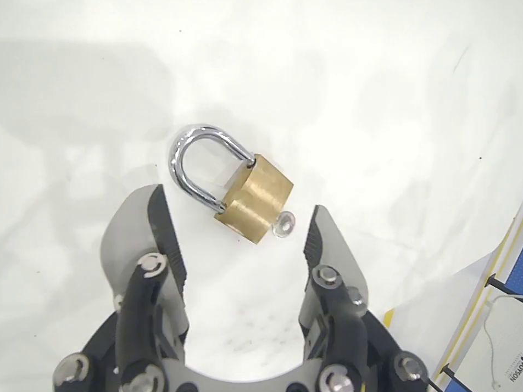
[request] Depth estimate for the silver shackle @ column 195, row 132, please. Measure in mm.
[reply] Approximately 134 millimetres.
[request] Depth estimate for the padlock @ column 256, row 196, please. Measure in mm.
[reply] Approximately 149 millimetres.
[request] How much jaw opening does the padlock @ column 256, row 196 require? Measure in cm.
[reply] 4.0 centimetres
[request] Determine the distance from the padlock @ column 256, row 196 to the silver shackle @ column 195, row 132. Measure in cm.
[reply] That's roughly 4.7 centimetres.
